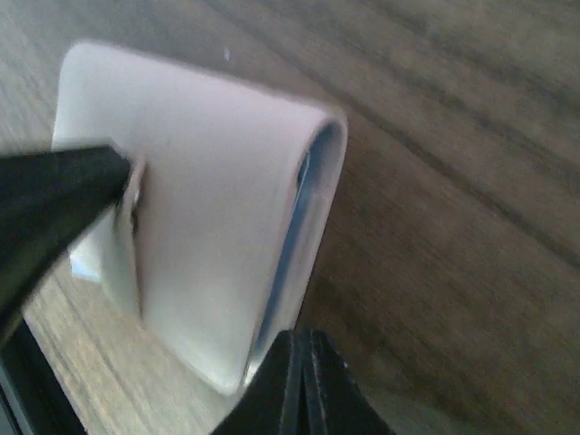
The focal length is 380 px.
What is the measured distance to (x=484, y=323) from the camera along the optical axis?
2.95 inches

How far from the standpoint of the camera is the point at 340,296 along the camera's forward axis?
93mm

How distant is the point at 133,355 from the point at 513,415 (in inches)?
4.95

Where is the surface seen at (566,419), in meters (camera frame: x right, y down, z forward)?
(0.051, 0.037, 0.068)

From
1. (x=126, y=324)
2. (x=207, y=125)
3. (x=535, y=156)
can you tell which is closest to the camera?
(x=535, y=156)

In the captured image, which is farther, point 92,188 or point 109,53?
point 109,53

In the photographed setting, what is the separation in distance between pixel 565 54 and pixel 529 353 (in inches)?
2.15

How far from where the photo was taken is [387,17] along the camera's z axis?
8.1 centimetres

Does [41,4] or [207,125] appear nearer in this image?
[207,125]

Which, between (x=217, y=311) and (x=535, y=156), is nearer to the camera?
(x=535, y=156)

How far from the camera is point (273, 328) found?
9.9cm

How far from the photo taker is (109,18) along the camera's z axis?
0.14 metres

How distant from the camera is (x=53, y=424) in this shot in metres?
0.20

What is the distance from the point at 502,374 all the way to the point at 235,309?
61mm

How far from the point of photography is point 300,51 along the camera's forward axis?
0.09 metres

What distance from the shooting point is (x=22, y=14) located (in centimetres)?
17.3

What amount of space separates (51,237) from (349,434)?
6.8cm

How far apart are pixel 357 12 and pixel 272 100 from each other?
0.03 meters

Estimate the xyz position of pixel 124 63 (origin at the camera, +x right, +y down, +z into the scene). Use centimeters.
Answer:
(-4.9, -4.5, 11.2)

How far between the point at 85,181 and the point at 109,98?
0.04 metres

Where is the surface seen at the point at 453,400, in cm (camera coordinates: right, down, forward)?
(3.5, 3.9, 7.9)

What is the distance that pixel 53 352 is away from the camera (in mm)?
182

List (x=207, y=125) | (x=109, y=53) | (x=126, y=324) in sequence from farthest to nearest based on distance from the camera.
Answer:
(x=126, y=324)
(x=109, y=53)
(x=207, y=125)
